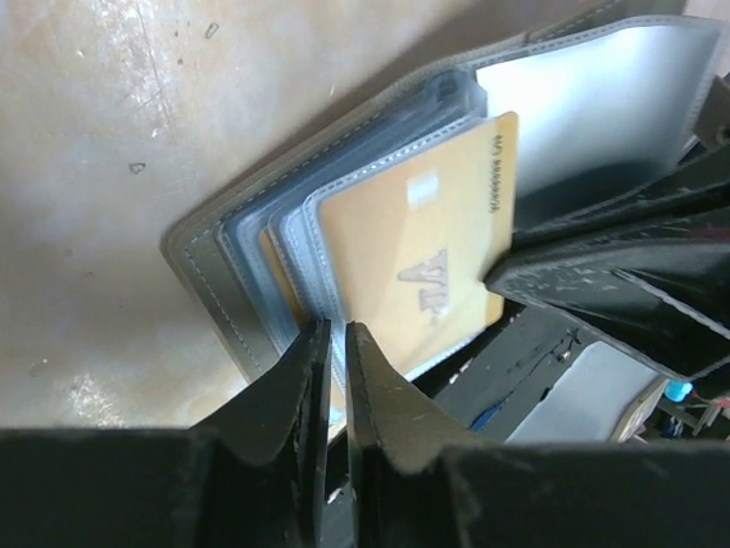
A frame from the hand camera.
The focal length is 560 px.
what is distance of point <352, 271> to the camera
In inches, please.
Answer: Approximately 5.4in
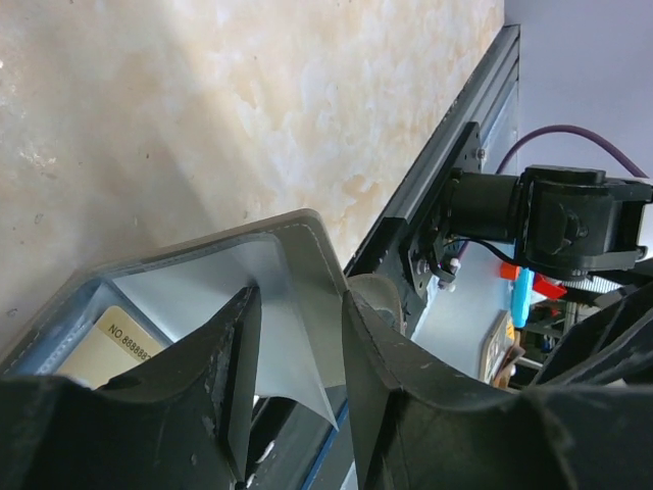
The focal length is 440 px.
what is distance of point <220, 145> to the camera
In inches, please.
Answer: Approximately 7.2in
